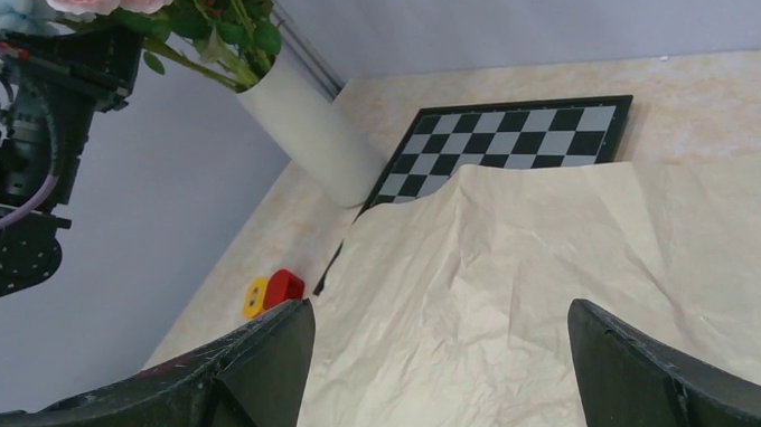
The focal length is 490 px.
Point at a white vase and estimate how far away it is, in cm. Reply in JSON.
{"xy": [309, 127], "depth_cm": 60.0}
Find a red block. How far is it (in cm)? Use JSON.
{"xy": [287, 286], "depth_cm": 63.3}
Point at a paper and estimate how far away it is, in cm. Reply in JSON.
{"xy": [702, 247], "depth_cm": 41.7}
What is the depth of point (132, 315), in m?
0.78
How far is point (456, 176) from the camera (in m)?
0.52
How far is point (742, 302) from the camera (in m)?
0.38
